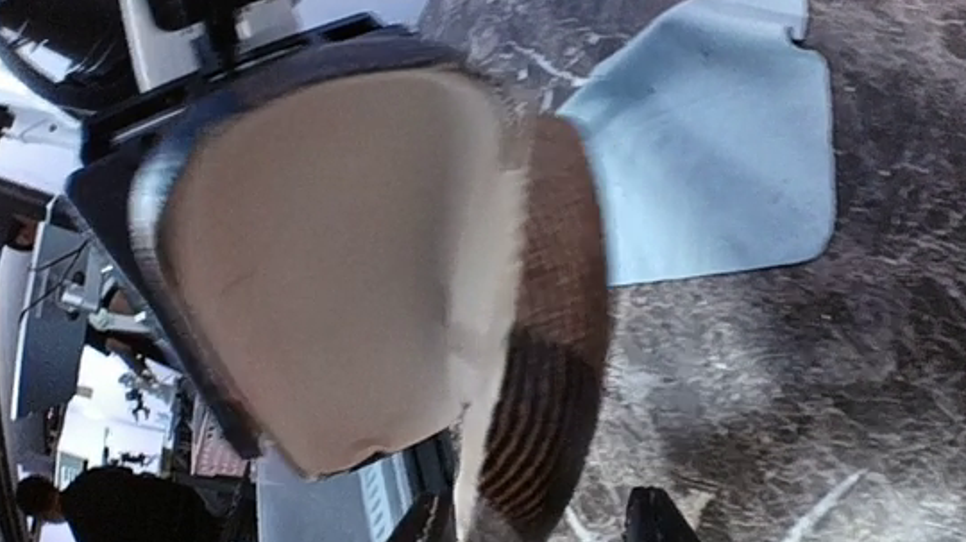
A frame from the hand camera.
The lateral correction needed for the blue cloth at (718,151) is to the right.
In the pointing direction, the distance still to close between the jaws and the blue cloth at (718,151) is 148 mm.
